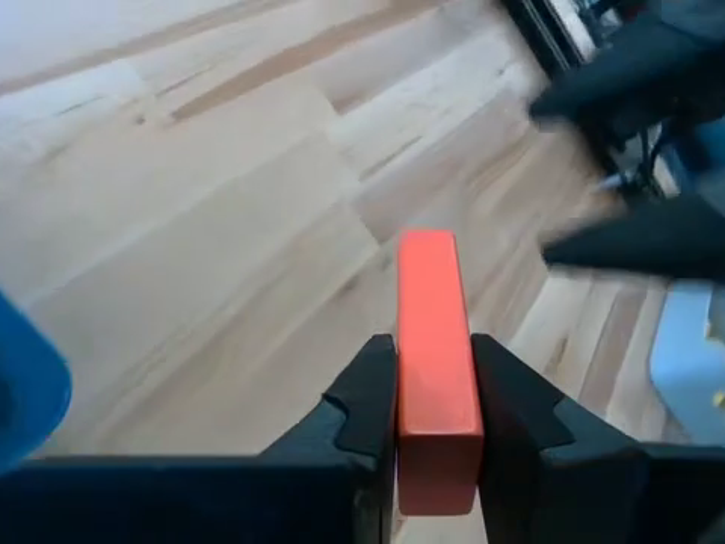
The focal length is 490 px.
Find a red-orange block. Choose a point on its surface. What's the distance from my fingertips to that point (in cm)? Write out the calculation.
Where the fingertips would meet: at (432, 362), depth ≈ 11.0 cm
Red-orange block: at (438, 408), depth ≈ 8.4 cm
Forward = object depth − fingertip depth = 8.4 − 11.0 = -2.6 cm
Right of the fingertips ≈ -0.1 cm
Down from the fingertips ≈ 0.4 cm
Distance = √(forward² + right² + down²) = √((-2.6)² + (-0.1)² + 0.4²) = 2.6 cm
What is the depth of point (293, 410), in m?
0.275
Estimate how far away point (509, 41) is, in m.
0.550
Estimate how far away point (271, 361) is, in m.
0.276
